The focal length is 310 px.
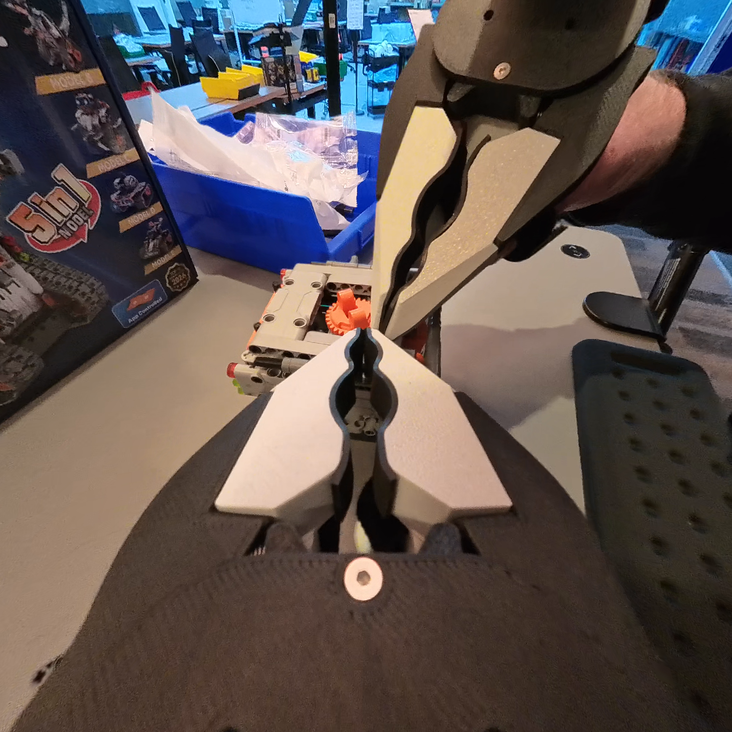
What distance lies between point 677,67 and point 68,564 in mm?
6363

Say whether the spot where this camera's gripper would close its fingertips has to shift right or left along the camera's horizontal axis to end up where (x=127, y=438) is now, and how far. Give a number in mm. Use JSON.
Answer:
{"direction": "left", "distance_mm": 179}

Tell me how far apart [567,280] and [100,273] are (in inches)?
18.84

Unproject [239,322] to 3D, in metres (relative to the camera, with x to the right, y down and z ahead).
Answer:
(-0.129, -0.044, 0.313)

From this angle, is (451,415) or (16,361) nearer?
(451,415)

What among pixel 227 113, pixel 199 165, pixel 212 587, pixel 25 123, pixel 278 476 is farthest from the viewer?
pixel 227 113

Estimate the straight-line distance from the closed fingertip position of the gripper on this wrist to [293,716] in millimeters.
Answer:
129

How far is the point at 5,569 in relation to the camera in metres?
0.177

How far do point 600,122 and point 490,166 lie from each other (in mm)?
36

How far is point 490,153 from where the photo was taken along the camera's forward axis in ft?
0.395

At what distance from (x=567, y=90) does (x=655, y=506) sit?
22.3 cm

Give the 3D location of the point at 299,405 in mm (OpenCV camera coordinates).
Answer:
(-20, 12, 90)

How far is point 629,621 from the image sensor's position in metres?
0.048

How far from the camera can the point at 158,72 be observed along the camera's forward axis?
10.975 ft

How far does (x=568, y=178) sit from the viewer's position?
0.362ft

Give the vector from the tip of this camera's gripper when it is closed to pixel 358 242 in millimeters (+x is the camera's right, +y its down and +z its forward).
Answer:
(-8, -125, 197)

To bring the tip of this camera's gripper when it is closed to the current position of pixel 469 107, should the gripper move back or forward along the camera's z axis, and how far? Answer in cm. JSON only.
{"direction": "back", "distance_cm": 2.0}

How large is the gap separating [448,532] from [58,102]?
1.091 ft

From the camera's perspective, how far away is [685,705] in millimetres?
133

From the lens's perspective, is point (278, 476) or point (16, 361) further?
point (16, 361)

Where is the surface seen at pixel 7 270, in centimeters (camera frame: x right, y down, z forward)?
(-24.2, -6.4, 20.7)

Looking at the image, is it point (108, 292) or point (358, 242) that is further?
point (358, 242)

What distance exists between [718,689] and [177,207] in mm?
542

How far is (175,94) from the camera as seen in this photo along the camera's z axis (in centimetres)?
213.2

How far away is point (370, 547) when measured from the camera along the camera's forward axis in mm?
186

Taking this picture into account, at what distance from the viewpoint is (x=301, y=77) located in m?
2.502

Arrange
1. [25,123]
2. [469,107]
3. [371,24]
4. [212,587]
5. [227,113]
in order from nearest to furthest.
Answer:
[212,587]
[469,107]
[25,123]
[227,113]
[371,24]
